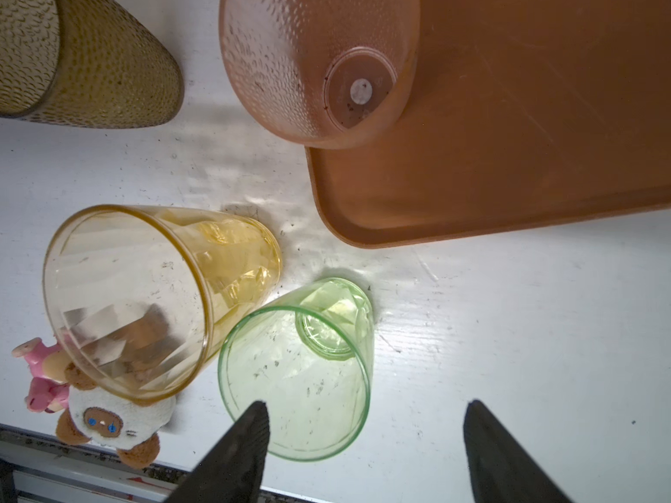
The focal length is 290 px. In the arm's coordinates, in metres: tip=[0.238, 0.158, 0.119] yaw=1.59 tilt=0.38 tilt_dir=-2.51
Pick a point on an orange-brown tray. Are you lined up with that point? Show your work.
Orange-brown tray: pixel (589, 106)
Going straight down, the gripper lands at: (399, 301)
Error right in the image ≈ 0.101 m
Error up in the image ≈ 0.111 m
Image right, in the arm's axes = (cos(yaw), sin(yaw)) = (cos(1.59), sin(1.59)) = (-0.019, 1.000)
Image up, in the arm's axes = (-sin(yaw), cos(yaw)) = (-1.000, -0.019)
Move = error right · image right + error up · image up = 0.101 · (-0.019, 1.000) + 0.111 · (-1.000, -0.019) = (-0.113, 0.099) m
New position = tip + move = (0.238, 0.158) + (-0.113, 0.099) = (0.125, 0.257) m
Length of the move = √((-0.113)² + 0.099²) = 0.150 m
Lined up (within 0.02 m)? 0.150 ≥ 0.02, so no
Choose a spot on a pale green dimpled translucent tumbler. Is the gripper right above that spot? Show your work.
Pale green dimpled translucent tumbler: pixel (318, 358)
Going straight down, the gripper lands at: (399, 301)
Error right in the image ≈ -0.056 m
Error up in the image ≈ -0.040 m
Image right, in the arm's axes = (cos(yaw), sin(yaw)) = (cos(1.59), sin(1.59)) = (-0.019, 1.000)
Image up, in the arm's axes = (-sin(yaw), cos(yaw)) = (-1.000, -0.019)
Move = error right · image right + error up · image up = -0.056 · (-0.019, 1.000) + (-0.040) · (-1.000, -0.019) = (0.041, -0.055) m
New position = tip + move = (0.238, 0.158) + (0.041, -0.055) = (0.279, 0.103) m
Length of the move = √(0.041² + (-0.055)²) = 0.069 m
Lined up (within 0.02 m)? 0.069 ≥ 0.02, so no
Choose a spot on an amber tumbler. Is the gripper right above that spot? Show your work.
Amber tumbler: pixel (56, 58)
Going straight down, the gripper lands at: (399, 301)
Error right in the image ≈ -0.139 m
Error up in the image ≈ 0.121 m
Image right, in the arm's axes = (cos(yaw), sin(yaw)) = (cos(1.59), sin(1.59)) = (-0.019, 1.000)
Image up, in the arm's axes = (-sin(yaw), cos(yaw)) = (-1.000, -0.019)
Move = error right · image right + error up · image up = -0.139 · (-0.019, 1.000) + 0.121 · (-1.000, -0.019) = (-0.118, -0.141) m
New position = tip + move = (0.238, 0.158) + (-0.118, -0.141) = (0.120, 0.017) m
Length of the move = √((-0.118)² + (-0.141)²) = 0.184 m
Lined up (within 0.02 m)? 0.184 ≥ 0.02, so no
